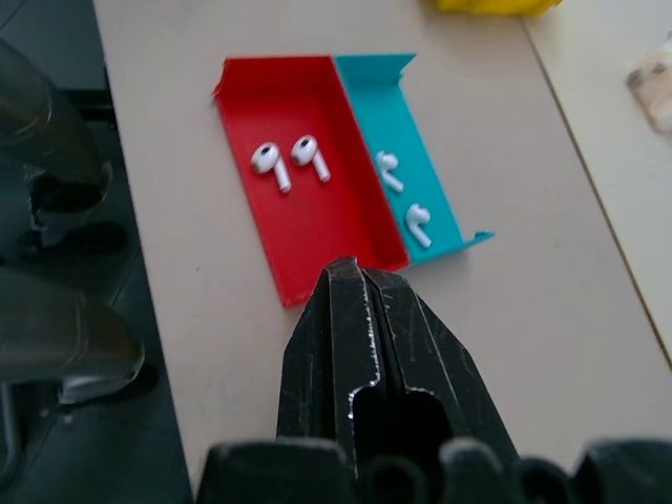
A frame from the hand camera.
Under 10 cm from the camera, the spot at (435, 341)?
Yes.
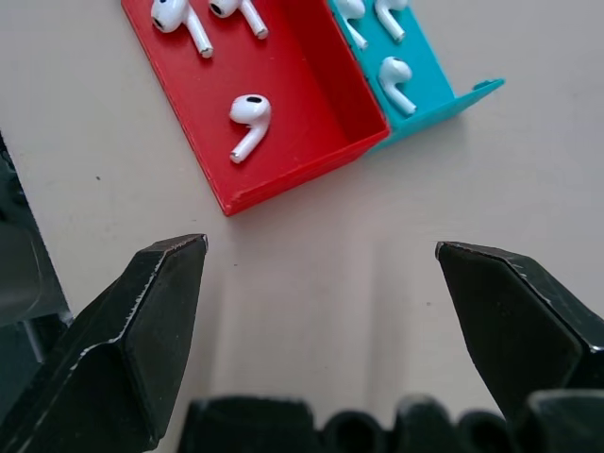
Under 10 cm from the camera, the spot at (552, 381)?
Yes.
